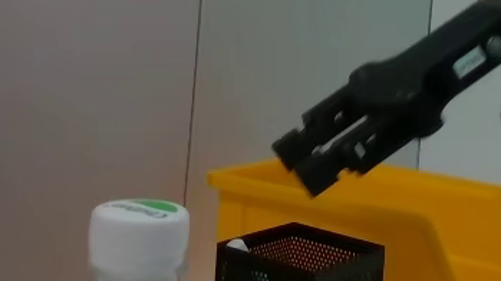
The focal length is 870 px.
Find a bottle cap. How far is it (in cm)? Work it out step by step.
Position in the image: (138, 235)
Opposite edges: (89, 237), (187, 237)
Span in the image = 187 - 89 = 98 px
True span ≈ 3.1 cm
Depth = focal length · true span / span in the image = 870 · 3.1 / 98 = 27.5 cm
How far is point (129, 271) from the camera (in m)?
0.28
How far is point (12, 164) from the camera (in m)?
0.56
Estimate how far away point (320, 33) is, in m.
0.85
